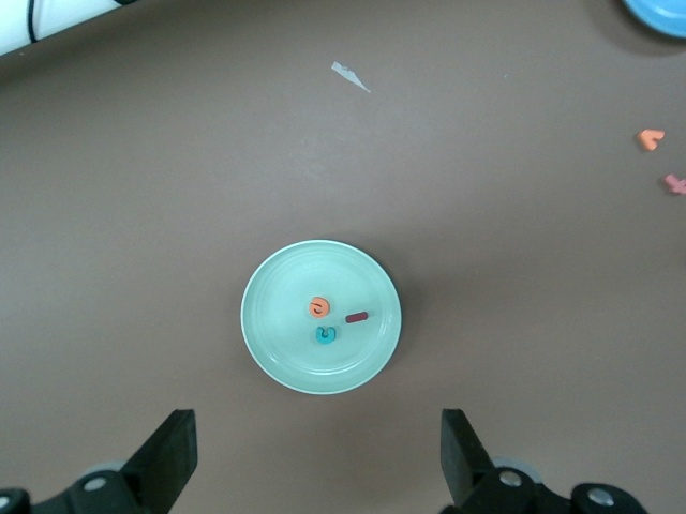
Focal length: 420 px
What's the straight distance from the surface at (377, 267) over to the surface at (194, 462), in millimetres? Digits only.

365

Any idea how far the surface at (441, 342) is from the surface at (540, 212), in millimetres? Digits only.

204

Work out how far the surface at (307, 387) is from the camera's viewpoint. Report lengths in millimetres. Digits only.

532

